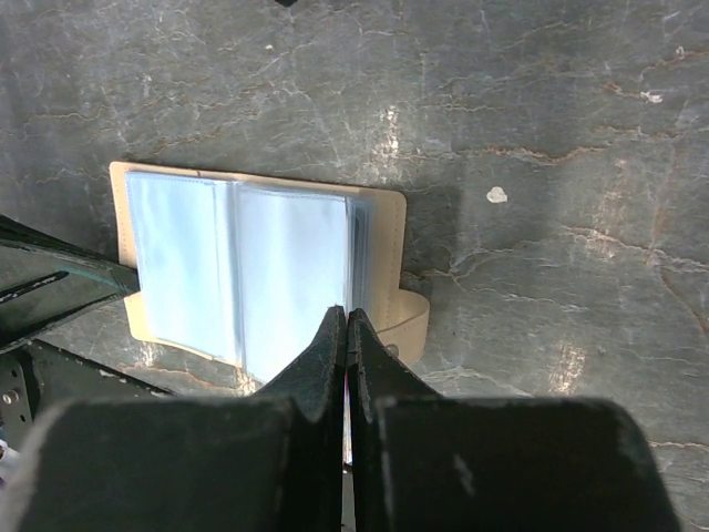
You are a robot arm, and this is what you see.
From where the picture was taken, the surface at <22, 310> is about 0.219 m away.
Of the surface at <476, 59> and the surface at <499, 395>, nearest the camera position is the surface at <476, 59>.
Between the surface at <448, 43> and the surface at <242, 136>, the one lying at greater depth is the surface at <242, 136>.
The picture puts the surface at <650, 403> at a depth of 0.162 m.
The surface at <615, 208> lies at roughly 0.149 m from the camera.
